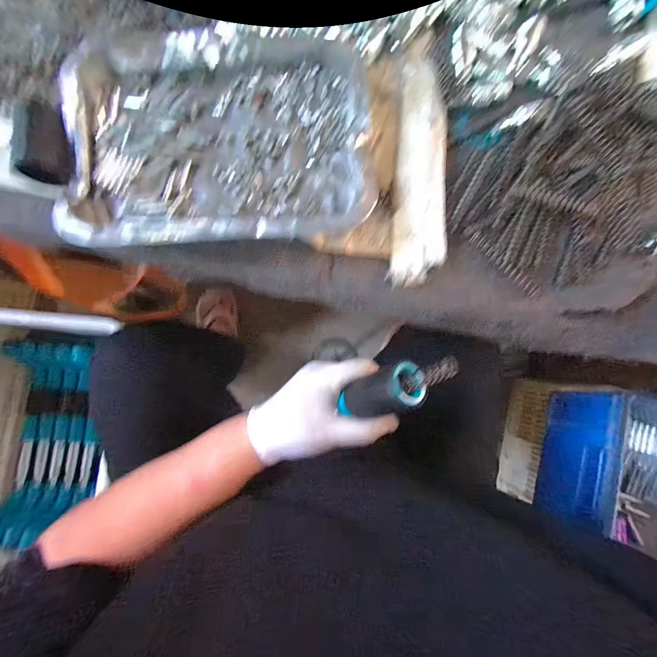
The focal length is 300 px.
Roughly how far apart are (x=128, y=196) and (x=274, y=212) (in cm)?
12.8

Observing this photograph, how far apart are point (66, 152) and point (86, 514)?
0.303 metres

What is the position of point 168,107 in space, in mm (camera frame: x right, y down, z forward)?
(-146, -201, 272)

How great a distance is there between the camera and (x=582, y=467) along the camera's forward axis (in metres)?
0.458

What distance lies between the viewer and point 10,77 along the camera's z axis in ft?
0.860

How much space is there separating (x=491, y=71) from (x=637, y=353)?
0.285 m

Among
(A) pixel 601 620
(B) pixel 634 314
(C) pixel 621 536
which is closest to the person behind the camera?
(A) pixel 601 620

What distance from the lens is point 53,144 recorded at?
250 mm

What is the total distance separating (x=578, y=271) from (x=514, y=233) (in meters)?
0.066

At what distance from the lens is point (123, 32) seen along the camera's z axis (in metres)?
0.263

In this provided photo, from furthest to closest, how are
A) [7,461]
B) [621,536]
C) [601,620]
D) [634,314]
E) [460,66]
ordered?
[7,461], [621,536], [460,66], [634,314], [601,620]

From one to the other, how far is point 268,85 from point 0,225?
0.967ft

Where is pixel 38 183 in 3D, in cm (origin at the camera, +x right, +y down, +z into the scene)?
(-24.3, -12.1, 25.0)

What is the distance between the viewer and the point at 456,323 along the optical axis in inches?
10.68

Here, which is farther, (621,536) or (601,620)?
(621,536)

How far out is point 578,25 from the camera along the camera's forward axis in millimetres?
309

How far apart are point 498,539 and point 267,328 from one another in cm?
69.4

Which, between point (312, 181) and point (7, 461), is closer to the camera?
point (312, 181)

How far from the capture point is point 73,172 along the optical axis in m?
0.255

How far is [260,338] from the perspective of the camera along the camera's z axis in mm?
837

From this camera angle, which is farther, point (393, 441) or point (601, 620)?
point (393, 441)

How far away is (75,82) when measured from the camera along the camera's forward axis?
257 mm

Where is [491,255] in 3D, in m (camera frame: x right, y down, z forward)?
(0.145, -0.065, 0.265)
